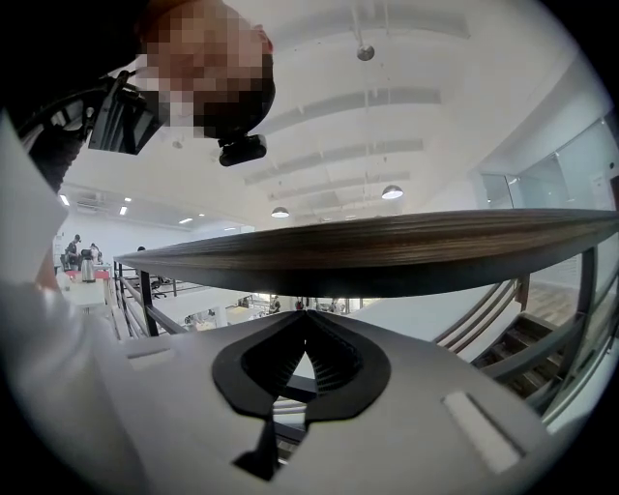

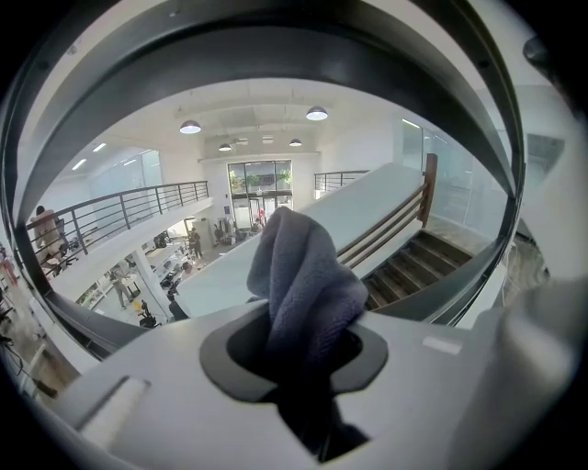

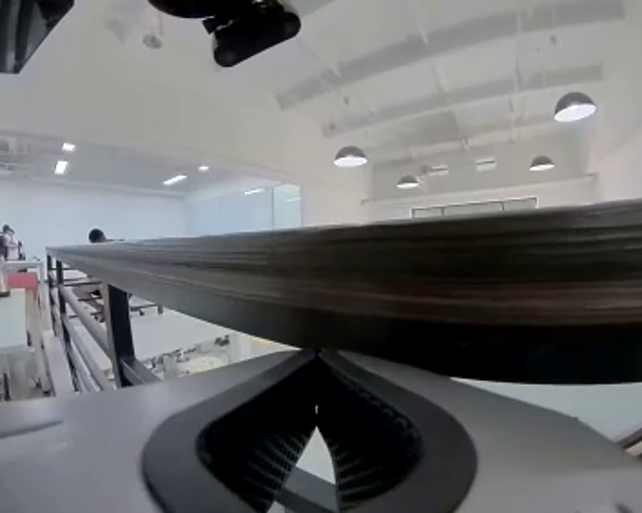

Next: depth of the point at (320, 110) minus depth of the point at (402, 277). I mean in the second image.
About 0.73 m.

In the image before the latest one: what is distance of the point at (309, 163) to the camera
About 5.93 m.

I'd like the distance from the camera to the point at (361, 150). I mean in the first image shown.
About 2.89 m.

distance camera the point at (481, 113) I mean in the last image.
About 3.93 m.

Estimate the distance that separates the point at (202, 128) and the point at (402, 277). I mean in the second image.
About 6.66 m.

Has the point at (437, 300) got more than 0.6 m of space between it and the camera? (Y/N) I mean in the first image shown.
Y.

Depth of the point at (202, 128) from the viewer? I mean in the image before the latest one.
About 3.70 m.

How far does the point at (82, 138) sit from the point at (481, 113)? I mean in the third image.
About 5.53 m.

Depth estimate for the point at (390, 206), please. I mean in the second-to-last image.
About 1.49 m.

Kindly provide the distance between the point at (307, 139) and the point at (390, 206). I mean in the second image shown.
About 5.36 m.

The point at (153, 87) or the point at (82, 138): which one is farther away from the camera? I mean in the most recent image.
The point at (153, 87).

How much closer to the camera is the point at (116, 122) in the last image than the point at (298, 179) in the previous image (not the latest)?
4.00 m.

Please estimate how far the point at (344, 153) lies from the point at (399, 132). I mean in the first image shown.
About 1.26 m.

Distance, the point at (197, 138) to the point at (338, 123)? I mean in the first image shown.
About 2.72 m.

